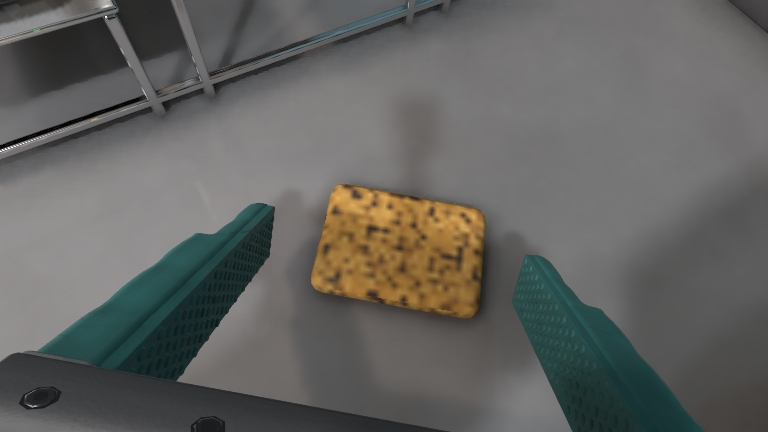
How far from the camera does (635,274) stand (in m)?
0.255

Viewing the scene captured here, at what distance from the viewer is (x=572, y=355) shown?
0.468 ft

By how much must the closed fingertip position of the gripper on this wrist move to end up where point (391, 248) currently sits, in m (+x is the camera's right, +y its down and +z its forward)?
(-0.001, -0.001, 0.025)

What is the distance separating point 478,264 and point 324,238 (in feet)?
0.255

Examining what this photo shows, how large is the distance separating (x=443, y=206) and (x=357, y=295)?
0.065 metres

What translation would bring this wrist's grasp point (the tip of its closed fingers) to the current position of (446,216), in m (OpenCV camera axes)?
(0.027, -0.017, 0.035)

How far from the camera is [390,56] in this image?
0.309m

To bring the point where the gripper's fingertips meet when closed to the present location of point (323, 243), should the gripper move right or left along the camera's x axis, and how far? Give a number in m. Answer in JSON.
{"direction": "left", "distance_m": 0.035}

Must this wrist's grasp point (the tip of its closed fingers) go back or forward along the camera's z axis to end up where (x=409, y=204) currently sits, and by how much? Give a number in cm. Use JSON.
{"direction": "forward", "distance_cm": 3.7}

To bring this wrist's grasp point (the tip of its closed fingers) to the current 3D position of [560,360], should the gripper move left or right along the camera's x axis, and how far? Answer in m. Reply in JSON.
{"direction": "right", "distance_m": 0.052}

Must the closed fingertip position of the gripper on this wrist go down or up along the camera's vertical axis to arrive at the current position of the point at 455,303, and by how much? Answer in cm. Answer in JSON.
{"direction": "down", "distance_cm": 2.5}

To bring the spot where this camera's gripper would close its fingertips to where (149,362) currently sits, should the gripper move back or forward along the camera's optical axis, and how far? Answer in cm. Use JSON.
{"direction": "back", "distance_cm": 10.2}

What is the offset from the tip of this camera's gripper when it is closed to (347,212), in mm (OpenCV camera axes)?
(-24, -19, 31)

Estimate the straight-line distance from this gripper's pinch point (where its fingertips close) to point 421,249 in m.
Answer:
0.029

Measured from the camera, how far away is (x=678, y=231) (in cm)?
26.9

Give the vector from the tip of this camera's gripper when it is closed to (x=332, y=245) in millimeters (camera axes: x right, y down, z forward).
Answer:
(-30, -3, 23)

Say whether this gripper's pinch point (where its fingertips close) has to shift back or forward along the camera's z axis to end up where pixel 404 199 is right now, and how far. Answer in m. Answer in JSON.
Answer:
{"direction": "forward", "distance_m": 0.038}

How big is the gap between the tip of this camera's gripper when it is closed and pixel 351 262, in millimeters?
29

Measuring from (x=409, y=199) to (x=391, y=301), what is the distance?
2.16 inches

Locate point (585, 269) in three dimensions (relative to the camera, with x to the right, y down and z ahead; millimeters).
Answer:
(109, 29, 253)
